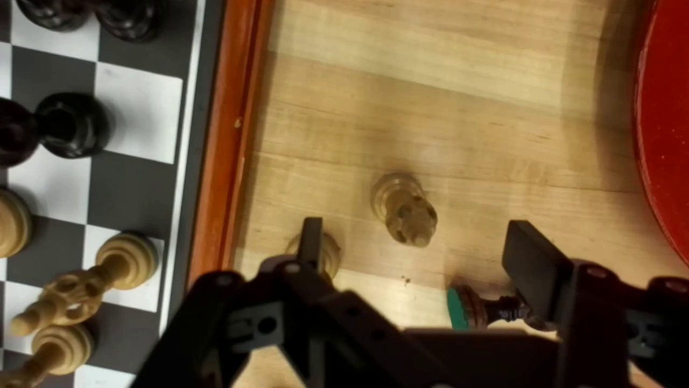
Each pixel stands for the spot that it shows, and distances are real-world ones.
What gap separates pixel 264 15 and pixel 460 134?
112 millimetres

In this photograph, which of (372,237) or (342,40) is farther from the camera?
(372,237)

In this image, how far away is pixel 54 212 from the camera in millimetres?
196

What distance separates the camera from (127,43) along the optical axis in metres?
0.180

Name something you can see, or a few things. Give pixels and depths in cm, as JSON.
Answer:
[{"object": "red plate", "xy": [668, 124], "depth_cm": 17.9}]

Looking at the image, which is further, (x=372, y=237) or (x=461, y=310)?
(x=372, y=237)

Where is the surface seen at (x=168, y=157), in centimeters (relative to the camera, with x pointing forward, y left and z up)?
(18.9, 8.5, 1.8)

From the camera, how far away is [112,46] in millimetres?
180

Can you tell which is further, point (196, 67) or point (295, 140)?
point (295, 140)

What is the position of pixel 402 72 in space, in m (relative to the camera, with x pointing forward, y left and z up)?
(0.197, -0.029, 0.061)

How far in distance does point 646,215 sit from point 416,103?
13.5cm

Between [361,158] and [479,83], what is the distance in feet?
0.228

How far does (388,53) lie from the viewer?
19.5 centimetres

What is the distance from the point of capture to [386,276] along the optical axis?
0.719 ft

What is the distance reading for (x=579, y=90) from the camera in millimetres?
197

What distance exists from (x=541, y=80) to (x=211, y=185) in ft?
0.561

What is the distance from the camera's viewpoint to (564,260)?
5.05 inches

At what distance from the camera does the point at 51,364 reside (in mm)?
188
